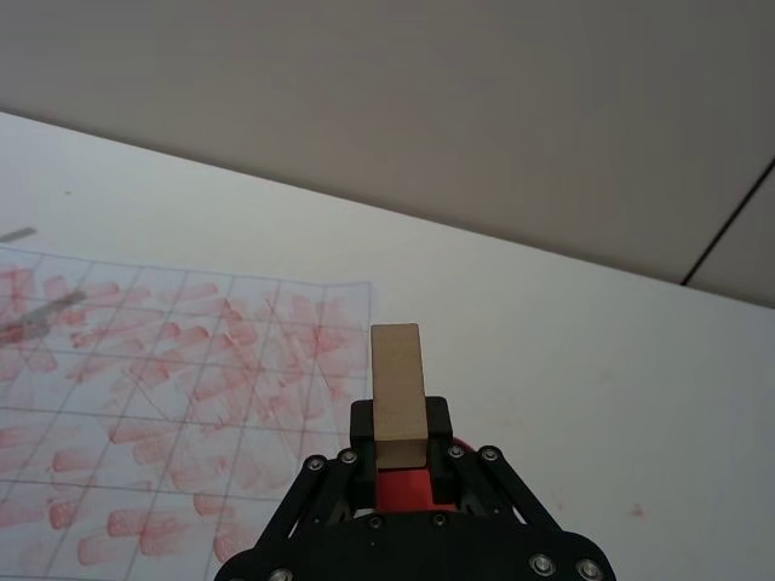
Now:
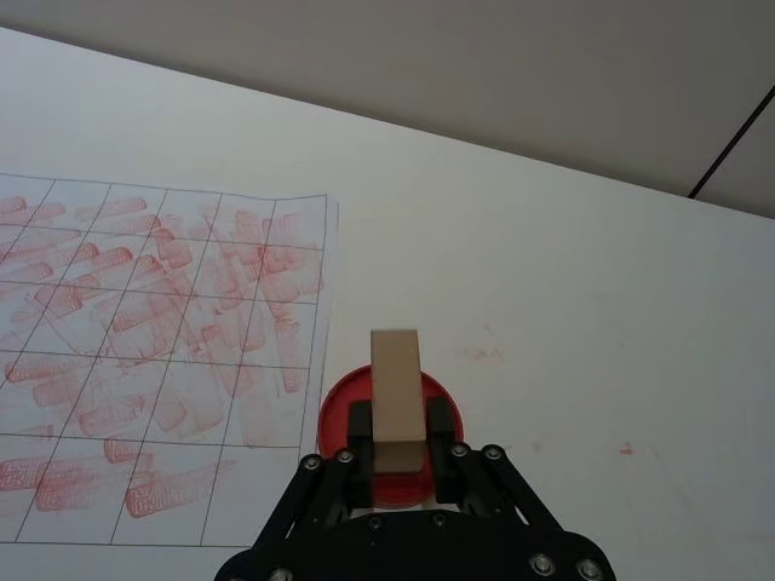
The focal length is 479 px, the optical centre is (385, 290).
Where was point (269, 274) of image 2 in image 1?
[324, 351]
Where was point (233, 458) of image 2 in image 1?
hidden
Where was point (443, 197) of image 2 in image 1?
[468, 285]
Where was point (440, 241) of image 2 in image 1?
[467, 323]
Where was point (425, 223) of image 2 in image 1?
[454, 307]
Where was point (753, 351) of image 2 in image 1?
[746, 424]
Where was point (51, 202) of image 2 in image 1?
[139, 287]
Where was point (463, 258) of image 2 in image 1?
[487, 339]
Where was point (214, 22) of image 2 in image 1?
[273, 134]
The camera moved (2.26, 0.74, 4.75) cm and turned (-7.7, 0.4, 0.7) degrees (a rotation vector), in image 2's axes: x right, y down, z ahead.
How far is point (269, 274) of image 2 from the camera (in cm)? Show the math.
Match in image 1: (324, 351)
Lens distortion: small
Without the rotation = (324, 351) rotated by (7.7, -0.4, -0.7) degrees = (321, 287)
Shift in x = 321 - 269 = 52 px
Pixels from centre = 321 - 385 = -64 px
Depth = (focal length * move right - pixels from centre * move ahead) / shift = (479 * 2.26 - (-64) * 4.75) / 52 = (1082.54 - (-304)) / 52 = 1386.54 / 52 = 26.7 cm
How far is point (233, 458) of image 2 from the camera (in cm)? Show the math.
Match in image 1: hidden, so can't triangulate
Depth: about 20.3 cm
